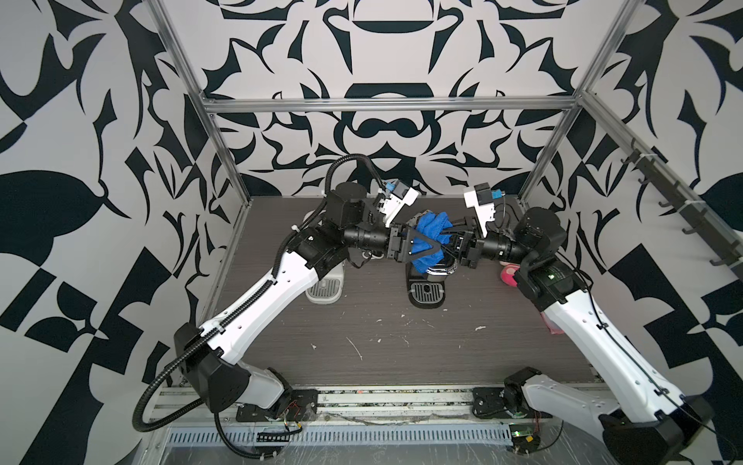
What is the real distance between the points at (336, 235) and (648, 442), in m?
0.522
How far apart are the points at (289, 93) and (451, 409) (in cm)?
101.7
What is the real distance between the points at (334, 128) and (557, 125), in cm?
76.8
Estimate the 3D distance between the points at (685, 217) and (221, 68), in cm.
120.5
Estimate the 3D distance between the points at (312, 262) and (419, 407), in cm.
54.3
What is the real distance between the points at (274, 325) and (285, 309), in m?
0.029
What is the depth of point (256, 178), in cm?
118.1
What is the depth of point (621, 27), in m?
0.763
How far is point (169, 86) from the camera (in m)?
0.804
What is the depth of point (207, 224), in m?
0.990
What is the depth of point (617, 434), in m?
0.427
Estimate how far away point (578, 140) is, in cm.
98.9
